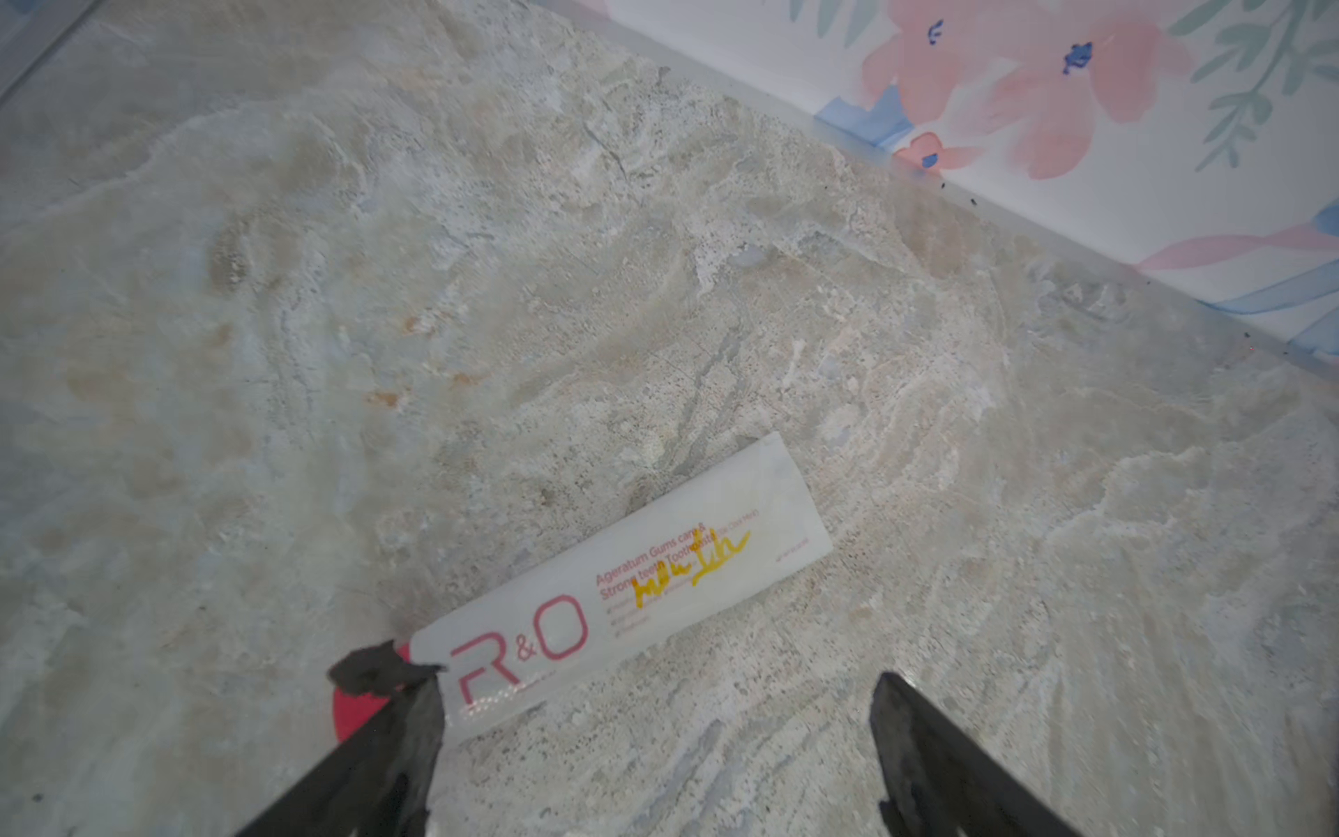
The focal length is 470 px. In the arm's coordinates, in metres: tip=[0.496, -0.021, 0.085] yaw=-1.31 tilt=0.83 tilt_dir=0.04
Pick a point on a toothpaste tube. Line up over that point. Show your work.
Toothpaste tube: pixel (624, 586)
Where the gripper would land: (625, 657)
Offset right in the picture ≈ -0.001 m
Offset up in the picture ≈ 0.019 m
Picture right, in the arm's axes = (cos(yaw), sin(yaw)) = (cos(-1.31), sin(-1.31)) = (0.258, -0.966)
Picture up, in the arm's axes = (-sin(yaw), cos(yaw)) = (0.966, 0.258)
Move = offset right * picture right + offset up * picture up = -0.001 * (0.258, -0.966) + 0.019 * (0.966, 0.258) = (0.018, 0.006) m
Target = tip + move = (0.496, -0.021) + (0.018, 0.006) = (0.514, -0.015) m
Length of the move = sqrt(0.018^2 + 0.006^2) = 0.019 m
Lined up before the move (within 0.02 m)? 0.019 < 0.02, so yes
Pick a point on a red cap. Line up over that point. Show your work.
Red cap: pixel (344, 714)
Where the gripper would land: (625, 657)
Offset right in the picture ≈ -0.071 m
Offset up in the picture ≈ -0.009 m
Picture right, in the arm's axes = (cos(yaw), sin(yaw)) = (cos(-1.31), sin(-1.31)) = (0.258, -0.966)
Picture up, in the arm's axes = (-sin(yaw), cos(yaw)) = (0.966, 0.258)
Move = offset right * picture right + offset up * picture up = -0.071 * (0.258, -0.966) + (-0.009) * (0.966, 0.258) = (-0.027, 0.066) m
Target = tip + move = (0.496, -0.021) + (-0.027, 0.066) = (0.469, 0.045) m
Length of the move = sqrt((-0.027)^2 + 0.066^2) = 0.071 m
Lined up before the move (within 0.02 m)? 0.071 >= 0.02, so no
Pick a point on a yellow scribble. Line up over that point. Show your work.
Yellow scribble: pixel (689, 573)
Where the gripper would land: (625, 657)
Offset right in the picture ≈ 0.021 m
Offset up in the picture ≈ 0.022 m
Picture right, in the arm's axes = (cos(yaw), sin(yaw)) = (cos(-1.31), sin(-1.31)) = (0.258, -0.966)
Picture up, in the arm's axes = (-sin(yaw), cos(yaw)) = (0.966, 0.258)
Move = offset right * picture right + offset up * picture up = 0.021 * (0.258, -0.966) + 0.022 * (0.966, 0.258) = (0.027, -0.015) m
Target = tip + move = (0.496, -0.021) + (0.027, -0.015) = (0.523, -0.036) m
Length of the move = sqrt(0.027^2 + (-0.015)^2) = 0.031 m
Lined up before the move (within 0.02 m)? 0.031 >= 0.02, so no
